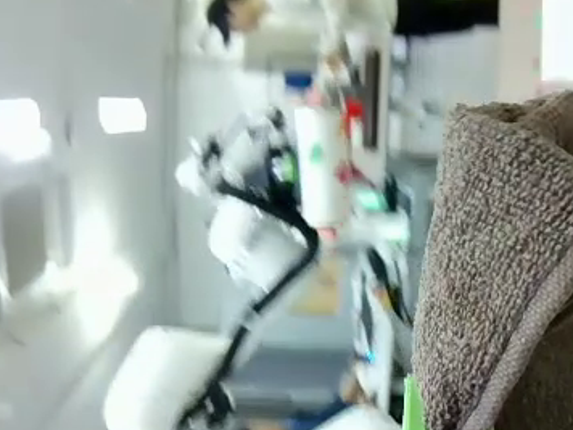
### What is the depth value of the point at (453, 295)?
11.7 cm.

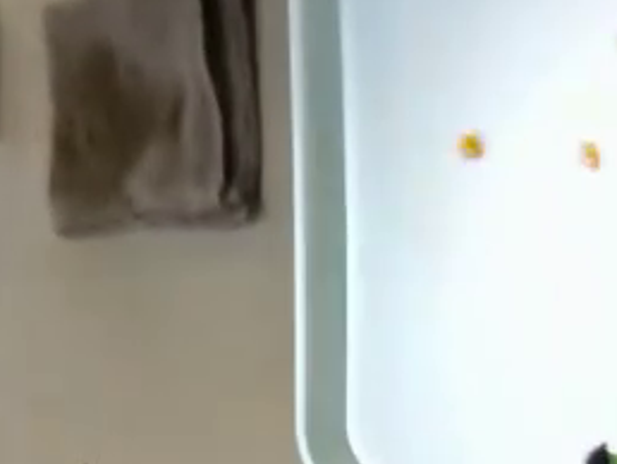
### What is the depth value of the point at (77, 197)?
52.5 cm.

